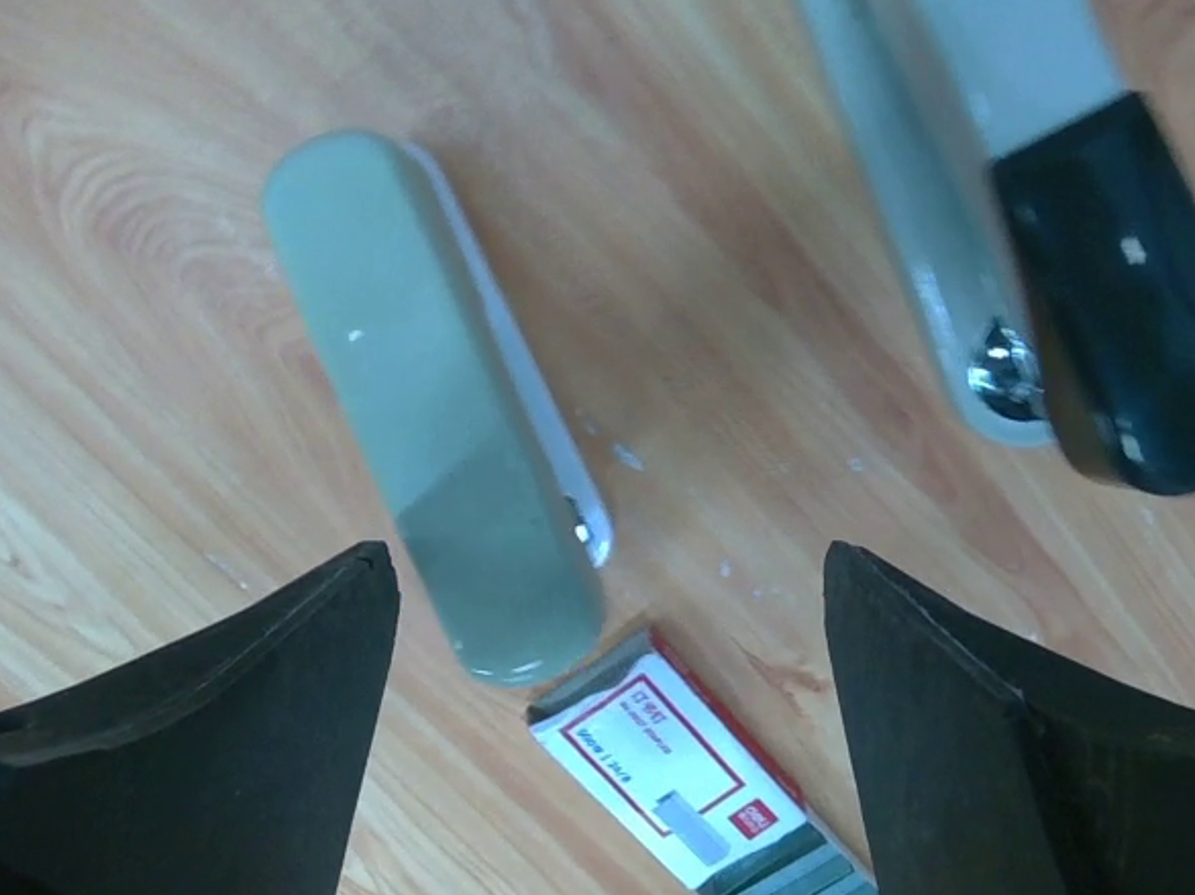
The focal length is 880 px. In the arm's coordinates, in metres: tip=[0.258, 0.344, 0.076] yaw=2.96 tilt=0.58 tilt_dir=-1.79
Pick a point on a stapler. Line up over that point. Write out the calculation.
Stapler: pixel (1059, 261)
Spot straight below the gripper: (574, 552)
Offset right in the image ≈ 0.076 m
Offset up in the image ≈ 0.050 m
Image right, in the arm's axes = (cos(yaw), sin(yaw)) = (cos(2.96), sin(2.96)) = (-0.984, 0.181)
Image up, in the arm's axes = (-sin(yaw), cos(yaw)) = (-0.181, -0.984)
Move = offset right × image right + offset up × image up = 0.076 × (-0.984, 0.181) + 0.050 × (-0.181, -0.984) = (-0.084, -0.035) m
Target = tip + move = (0.258, 0.344) + (-0.084, -0.035) = (0.174, 0.309) m
Distance to move = √((-0.084)² + (-0.035)²) = 0.091 m
Lined up before the move (within 0.02 m)? 0.091 ≥ 0.02, so no
